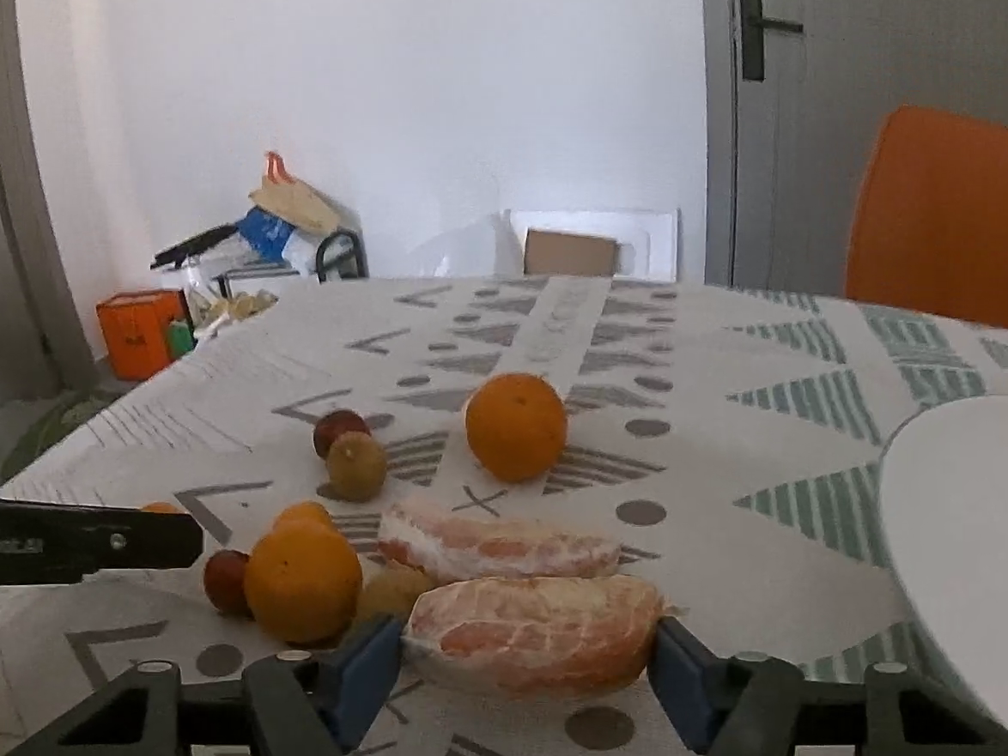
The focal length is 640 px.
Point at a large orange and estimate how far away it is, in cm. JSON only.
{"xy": [515, 415], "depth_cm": 24.8}
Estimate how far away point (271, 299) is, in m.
1.798
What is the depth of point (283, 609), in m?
0.183
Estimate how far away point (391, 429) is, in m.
0.295
